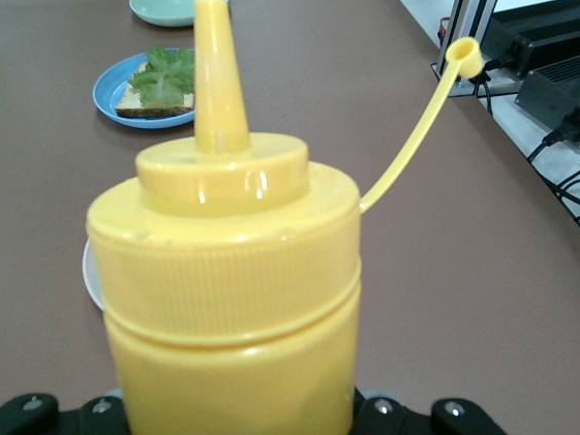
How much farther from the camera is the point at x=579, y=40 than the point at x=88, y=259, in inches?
8.0
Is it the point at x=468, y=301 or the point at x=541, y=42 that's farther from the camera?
point at x=541, y=42
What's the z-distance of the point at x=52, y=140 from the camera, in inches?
21.2
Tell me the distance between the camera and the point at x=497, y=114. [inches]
22.4
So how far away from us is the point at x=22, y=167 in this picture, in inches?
19.8
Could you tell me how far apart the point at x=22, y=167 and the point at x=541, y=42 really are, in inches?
29.2
